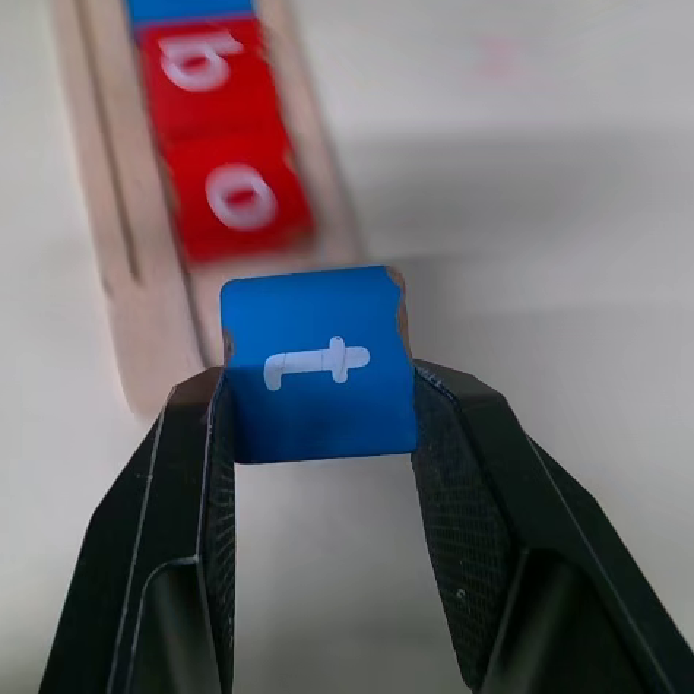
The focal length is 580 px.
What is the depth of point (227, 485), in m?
0.077
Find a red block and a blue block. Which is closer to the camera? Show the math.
Red block: at (240, 203), depth ≈ 14.4 cm
Blue block: at (319, 373), depth ≈ 9.4 cm
Comparison: 9.4 < 14.4
Answer: blue block
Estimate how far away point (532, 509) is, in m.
0.062
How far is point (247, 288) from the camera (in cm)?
9.9
